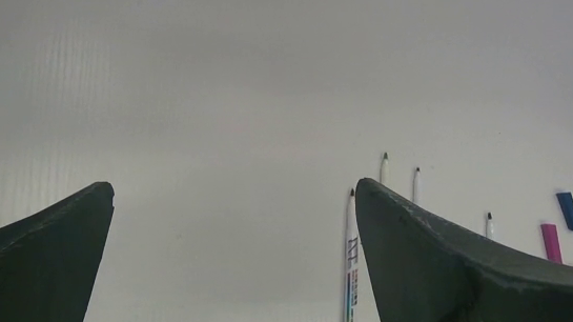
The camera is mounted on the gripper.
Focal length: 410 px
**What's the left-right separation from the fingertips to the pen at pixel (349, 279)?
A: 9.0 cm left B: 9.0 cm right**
B

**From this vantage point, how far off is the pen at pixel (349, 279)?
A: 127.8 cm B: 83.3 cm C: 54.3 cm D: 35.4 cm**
D

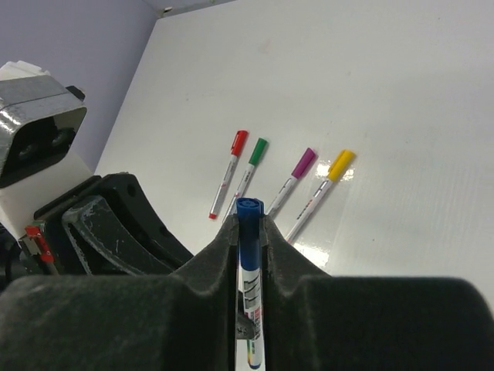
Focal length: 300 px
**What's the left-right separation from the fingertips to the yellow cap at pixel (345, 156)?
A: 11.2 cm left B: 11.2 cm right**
B

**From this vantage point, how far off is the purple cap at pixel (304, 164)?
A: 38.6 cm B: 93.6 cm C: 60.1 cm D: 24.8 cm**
A

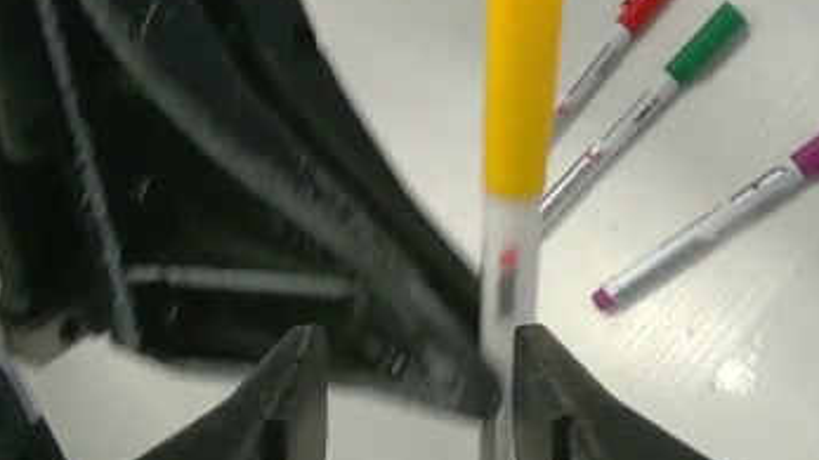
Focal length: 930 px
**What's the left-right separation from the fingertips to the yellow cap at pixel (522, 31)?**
1.6 cm right

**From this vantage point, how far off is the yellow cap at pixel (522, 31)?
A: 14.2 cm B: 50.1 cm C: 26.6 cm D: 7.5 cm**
A

